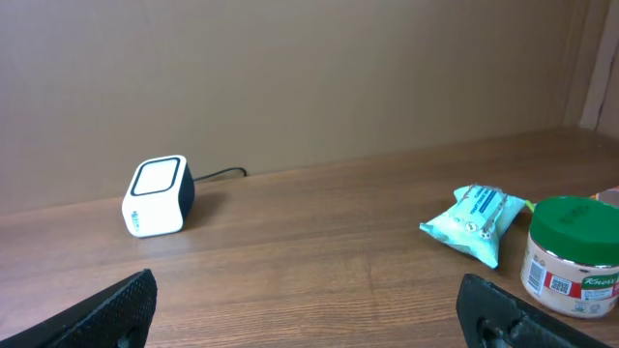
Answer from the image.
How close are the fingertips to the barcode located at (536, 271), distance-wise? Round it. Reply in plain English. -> I'd put it at 28 centimeters.
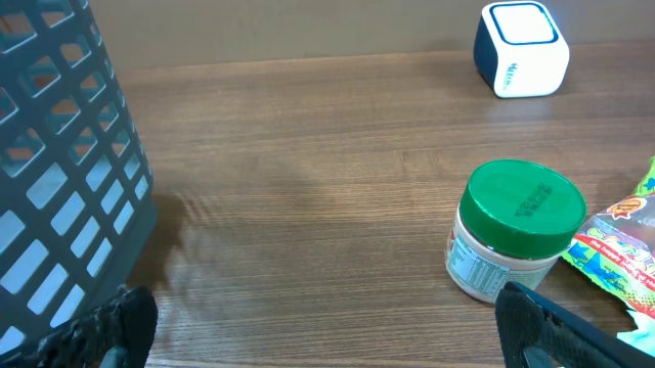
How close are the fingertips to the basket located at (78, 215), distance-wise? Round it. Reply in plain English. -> I'd put it at 19 centimeters.
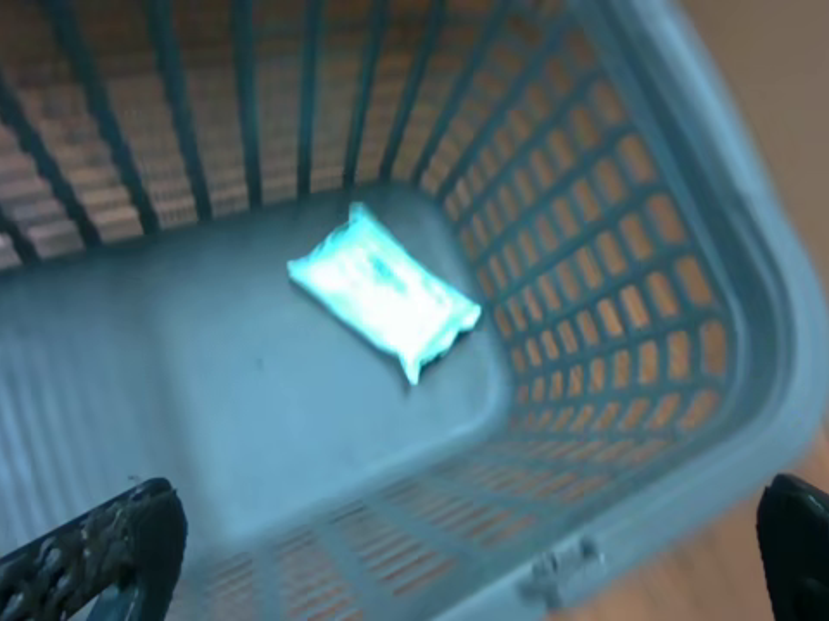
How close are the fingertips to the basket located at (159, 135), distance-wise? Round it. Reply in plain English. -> I'd put it at 31 centimeters.
